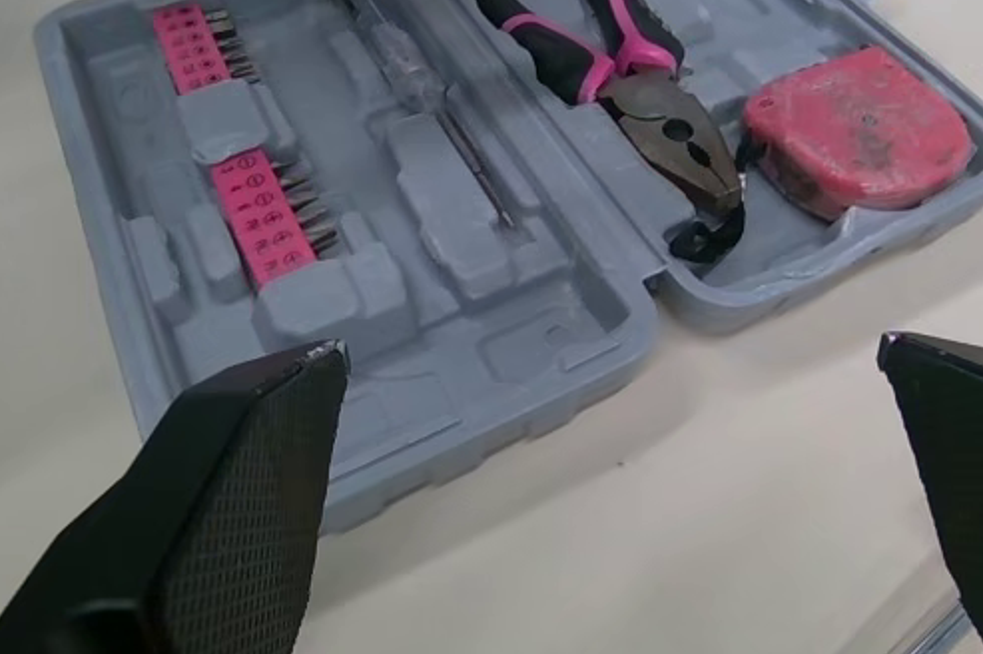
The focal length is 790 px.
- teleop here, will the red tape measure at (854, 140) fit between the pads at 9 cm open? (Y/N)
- Y
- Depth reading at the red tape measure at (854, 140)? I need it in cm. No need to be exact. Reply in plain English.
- The camera is separated from the red tape measure at (854, 140) by 23 cm.
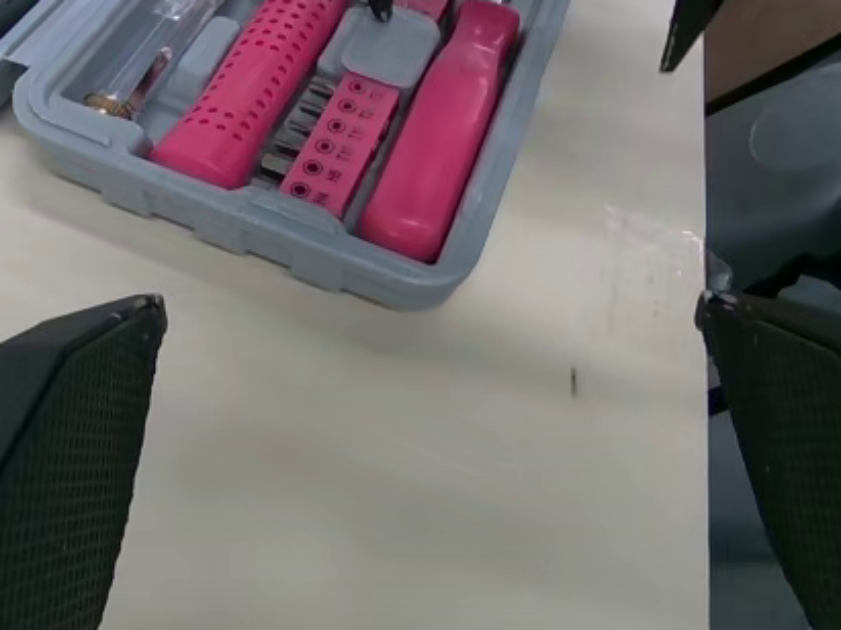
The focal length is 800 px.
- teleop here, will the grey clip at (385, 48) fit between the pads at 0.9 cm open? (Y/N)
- N
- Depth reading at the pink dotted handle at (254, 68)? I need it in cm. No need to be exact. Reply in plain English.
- The camera is separated from the pink dotted handle at (254, 68) by 20 cm.
